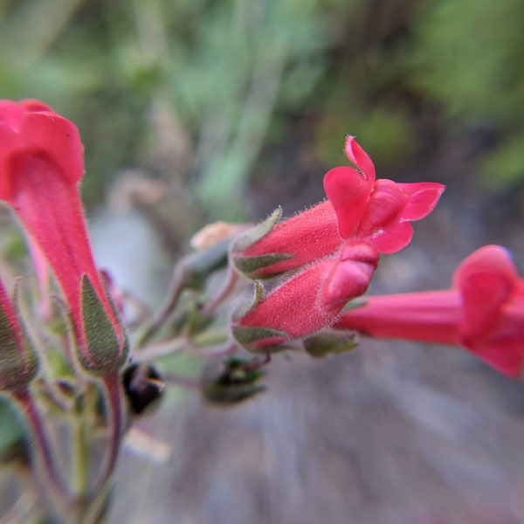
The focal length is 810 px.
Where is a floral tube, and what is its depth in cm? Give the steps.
Pixel: (340, 220)
Edges: (233, 262), (437, 183)
Apparent span = √((437 - 233)² + (262 - 183)²) = 219 px
Physical span ≈ 2.0 cm
Distance = focal length · physical span / apparent span = 810 · 2.0 / 219 = 7.4 cm
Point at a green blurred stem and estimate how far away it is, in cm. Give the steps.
Pixel: (113, 428)
Edges: (102, 490), (116, 374)
Apparent span = √((116 - 102)² + (490 - 374)²) = 117 px
Physical span ≈ 1.1 cm
Distance = focal length · physical span / apparent span = 810 · 1.1 / 117 = 7.6 cm
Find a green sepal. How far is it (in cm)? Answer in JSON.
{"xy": [99, 336], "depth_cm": 7.2}
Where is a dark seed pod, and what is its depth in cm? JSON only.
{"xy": [141, 387], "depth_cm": 8.2}
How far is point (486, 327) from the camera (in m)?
0.088
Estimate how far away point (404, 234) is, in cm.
7.3
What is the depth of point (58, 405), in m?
0.083
